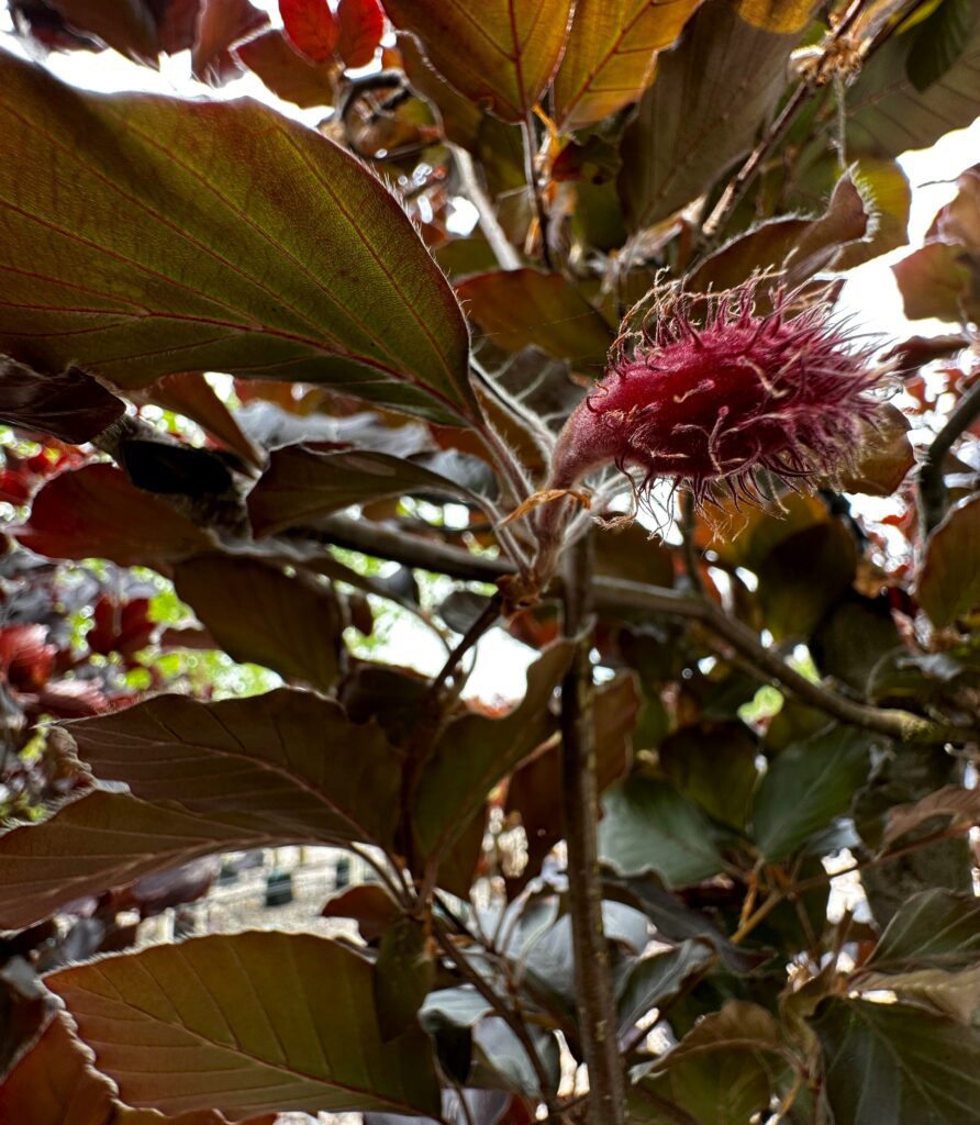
Give an estimate of the distance between the brown twig at 498,1010 and the purple beech leaf at 245,1029. In inches, please. Answer in JSON.
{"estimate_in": 1.4}

Depth of the brown twig at 498,1010 from the viewer? In inches, please. Answer in JSON.
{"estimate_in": 6.3}

How far into the scene is the purple beech leaf at 245,1029, counting from the camera? In inches, please. Answer in JSON.
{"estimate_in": 5.9}

What's the depth of the spot at pixel 868,366 in this frame? In inches, please. Answer in JSON.
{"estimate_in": 4.7}

Find the distance between the spot at pixel 174,747 and the camera. In inches, please. Answer in JSON.
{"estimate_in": 5.2}

The spot at pixel 784,19 is how far from the camera? In inches, please. Answer in JSON.
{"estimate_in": 5.4}

